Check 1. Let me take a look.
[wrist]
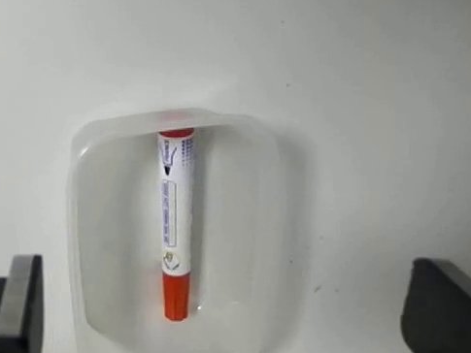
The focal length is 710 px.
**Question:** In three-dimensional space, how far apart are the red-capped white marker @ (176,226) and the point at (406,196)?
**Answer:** The red-capped white marker @ (176,226) and the point at (406,196) sit about 16.4 centimetres from each other.

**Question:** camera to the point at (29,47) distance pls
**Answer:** The z-distance from the camera to the point at (29,47) is 33.9 centimetres.

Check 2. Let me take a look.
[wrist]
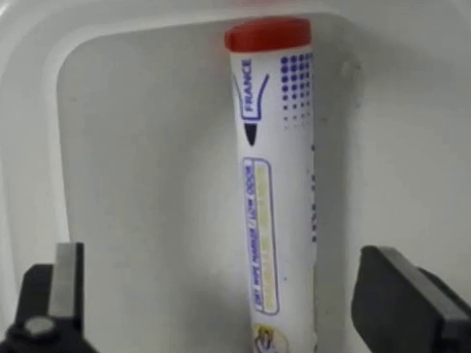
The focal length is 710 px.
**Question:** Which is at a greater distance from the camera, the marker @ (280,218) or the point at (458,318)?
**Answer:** Between the point at (458,318) and the marker @ (280,218), the one that lies farther from the camera is the marker @ (280,218).

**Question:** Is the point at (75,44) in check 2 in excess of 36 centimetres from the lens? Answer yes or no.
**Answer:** no

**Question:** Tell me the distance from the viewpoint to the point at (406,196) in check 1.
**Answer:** The distance between the camera and the point at (406,196) in check 1 comes out to 48.0 centimetres.

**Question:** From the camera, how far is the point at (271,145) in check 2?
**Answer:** The point at (271,145) in check 2 is at a depth of 17.8 centimetres.

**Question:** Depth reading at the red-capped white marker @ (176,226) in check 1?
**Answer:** The camera is separated from the red-capped white marker @ (176,226) in check 1 by 39.4 centimetres.

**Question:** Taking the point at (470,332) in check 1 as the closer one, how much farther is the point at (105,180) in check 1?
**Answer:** Compared with the point at (470,332) in check 1, the point at (105,180) in check 1 is farther from the lens by 23.7 centimetres.

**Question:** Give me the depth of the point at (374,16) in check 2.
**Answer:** The estimated depth of the point at (374,16) in check 2 from the camera is 19.7 centimetres.

